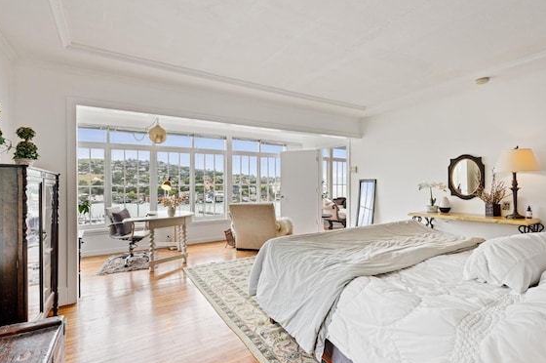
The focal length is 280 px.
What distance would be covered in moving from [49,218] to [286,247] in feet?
6.25

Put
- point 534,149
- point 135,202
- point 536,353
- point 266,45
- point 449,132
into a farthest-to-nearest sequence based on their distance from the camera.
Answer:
1. point 135,202
2. point 449,132
3. point 534,149
4. point 266,45
5. point 536,353

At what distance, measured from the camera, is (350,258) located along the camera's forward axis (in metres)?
1.94

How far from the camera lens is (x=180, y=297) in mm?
2898

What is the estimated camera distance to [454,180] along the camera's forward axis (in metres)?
3.91

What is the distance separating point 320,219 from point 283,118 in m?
2.33

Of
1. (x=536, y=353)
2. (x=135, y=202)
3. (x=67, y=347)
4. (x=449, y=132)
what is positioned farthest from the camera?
(x=135, y=202)

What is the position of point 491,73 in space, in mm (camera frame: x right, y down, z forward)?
(2549, -1249, 3225)

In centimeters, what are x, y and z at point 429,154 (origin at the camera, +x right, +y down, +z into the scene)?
(241, -41, 423)

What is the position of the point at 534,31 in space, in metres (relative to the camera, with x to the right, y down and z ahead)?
(2.28, -1.30, 2.42)

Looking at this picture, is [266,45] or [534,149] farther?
[534,149]

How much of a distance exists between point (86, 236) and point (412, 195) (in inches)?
213

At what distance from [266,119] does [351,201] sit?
2.49 meters

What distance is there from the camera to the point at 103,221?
4.89 metres

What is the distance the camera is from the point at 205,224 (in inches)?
223

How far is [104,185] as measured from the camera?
489 centimetres

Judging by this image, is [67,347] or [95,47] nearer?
[67,347]

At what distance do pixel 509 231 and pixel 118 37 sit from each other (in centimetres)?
481

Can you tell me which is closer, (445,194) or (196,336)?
(196,336)

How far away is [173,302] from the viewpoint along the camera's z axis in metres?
2.78

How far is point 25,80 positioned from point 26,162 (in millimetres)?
1346

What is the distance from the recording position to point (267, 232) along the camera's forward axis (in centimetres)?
467

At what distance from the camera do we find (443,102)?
406 cm
